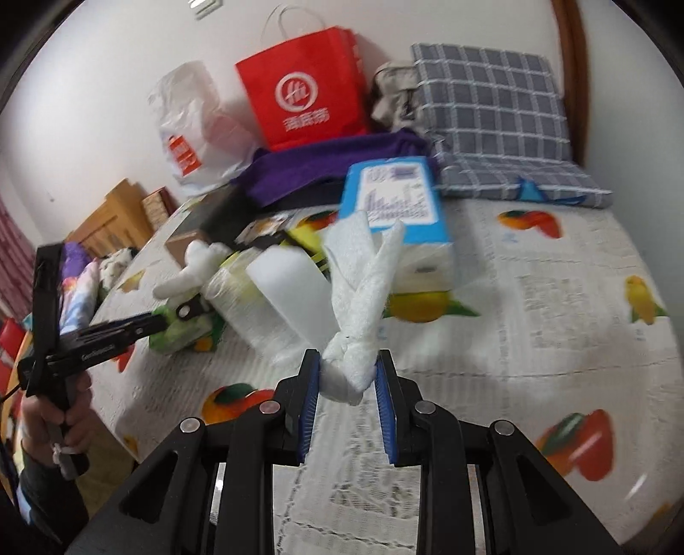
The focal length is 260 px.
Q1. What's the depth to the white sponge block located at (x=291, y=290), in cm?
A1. ~13.5 centimetres

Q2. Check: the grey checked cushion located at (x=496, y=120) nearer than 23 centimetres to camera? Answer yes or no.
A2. no

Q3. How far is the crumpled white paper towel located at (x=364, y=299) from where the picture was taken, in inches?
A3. ~4.5 inches

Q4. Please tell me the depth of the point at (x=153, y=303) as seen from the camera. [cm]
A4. ~30.9 centimetres

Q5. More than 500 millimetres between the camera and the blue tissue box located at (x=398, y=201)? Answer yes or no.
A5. no

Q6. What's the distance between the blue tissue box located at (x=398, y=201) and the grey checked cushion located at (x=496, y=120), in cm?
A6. ~29.7 centimetres

